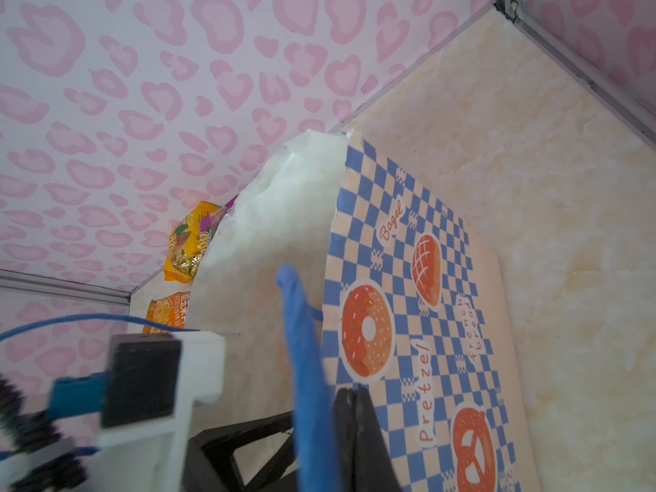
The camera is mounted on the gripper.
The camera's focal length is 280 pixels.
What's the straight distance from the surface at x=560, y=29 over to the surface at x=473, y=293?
around 18.3 inches
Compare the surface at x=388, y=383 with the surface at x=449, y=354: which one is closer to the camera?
the surface at x=388, y=383
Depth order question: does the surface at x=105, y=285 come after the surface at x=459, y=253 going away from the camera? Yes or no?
yes
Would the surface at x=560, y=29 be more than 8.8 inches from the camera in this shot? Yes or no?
yes
